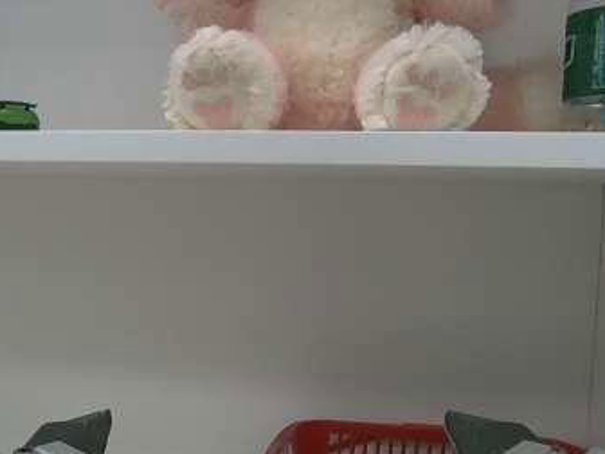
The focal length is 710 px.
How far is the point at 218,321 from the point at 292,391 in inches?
3.64

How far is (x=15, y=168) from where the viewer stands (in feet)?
1.501

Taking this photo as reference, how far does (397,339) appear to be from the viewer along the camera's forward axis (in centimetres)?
62.1

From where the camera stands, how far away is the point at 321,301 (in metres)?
0.628

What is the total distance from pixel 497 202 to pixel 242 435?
307 mm

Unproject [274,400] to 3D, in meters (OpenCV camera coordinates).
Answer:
(-0.026, 0.159, 0.636)

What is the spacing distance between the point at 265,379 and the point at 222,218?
15.1 centimetres

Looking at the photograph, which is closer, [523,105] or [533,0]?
[523,105]

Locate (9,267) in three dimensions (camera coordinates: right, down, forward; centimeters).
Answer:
(-28.6, 3.9, 66.6)

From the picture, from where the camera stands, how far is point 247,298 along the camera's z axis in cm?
63.7

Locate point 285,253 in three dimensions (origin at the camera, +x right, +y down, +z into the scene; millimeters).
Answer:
(-16, 24, 631)

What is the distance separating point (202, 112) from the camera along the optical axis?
0.416m

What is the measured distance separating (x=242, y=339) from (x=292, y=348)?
0.154ft

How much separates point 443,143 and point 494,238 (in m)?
0.256

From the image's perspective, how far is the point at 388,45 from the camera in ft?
1.327

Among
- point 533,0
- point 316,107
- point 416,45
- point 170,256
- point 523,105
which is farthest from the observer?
point 170,256

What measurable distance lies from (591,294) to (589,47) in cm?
22.9

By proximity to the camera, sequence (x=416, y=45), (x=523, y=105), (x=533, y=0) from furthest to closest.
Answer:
(x=533, y=0), (x=523, y=105), (x=416, y=45)

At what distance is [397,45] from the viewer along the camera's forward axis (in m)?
0.400

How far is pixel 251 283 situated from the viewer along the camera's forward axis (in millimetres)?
636

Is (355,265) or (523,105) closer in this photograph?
(523,105)

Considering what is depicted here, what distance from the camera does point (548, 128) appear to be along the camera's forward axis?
1.762 feet
